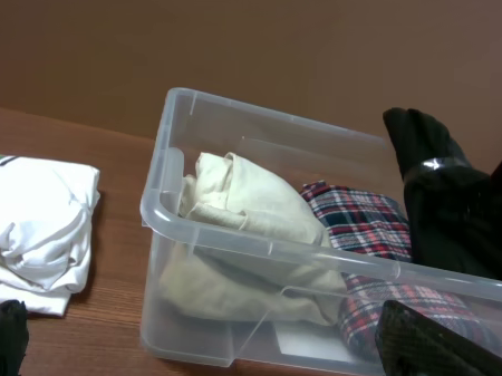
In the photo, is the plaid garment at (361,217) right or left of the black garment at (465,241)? left
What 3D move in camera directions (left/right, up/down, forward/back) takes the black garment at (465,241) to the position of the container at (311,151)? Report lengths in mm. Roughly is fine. left: 97 mm, up: 95 mm and forward: 137 mm
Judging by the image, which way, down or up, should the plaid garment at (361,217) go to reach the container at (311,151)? up
